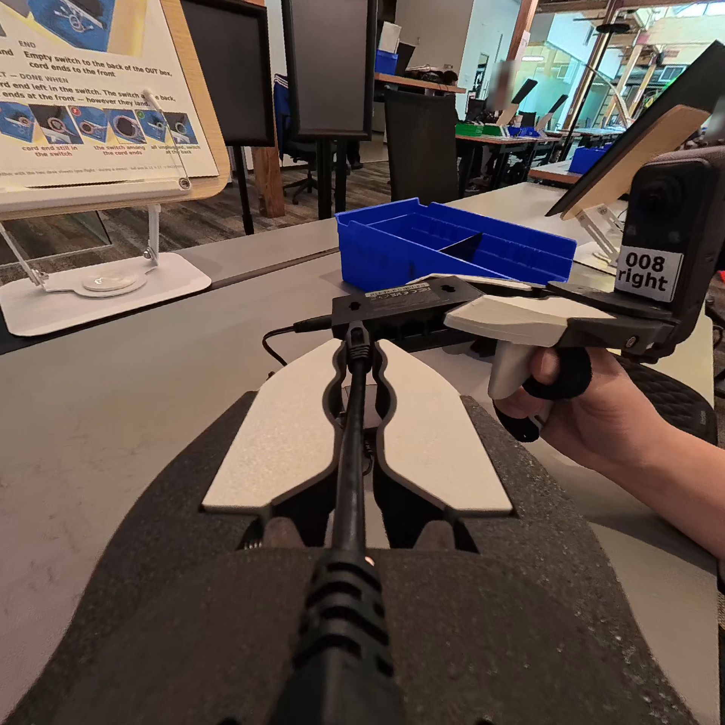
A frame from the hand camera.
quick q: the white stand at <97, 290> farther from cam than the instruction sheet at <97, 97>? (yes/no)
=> Yes
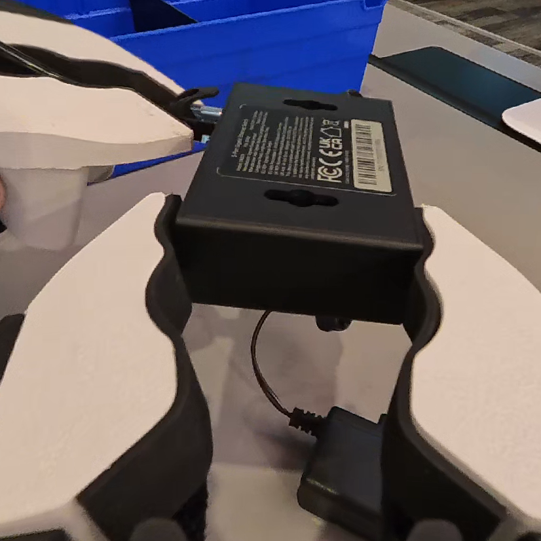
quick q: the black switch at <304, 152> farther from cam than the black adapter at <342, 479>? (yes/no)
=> No
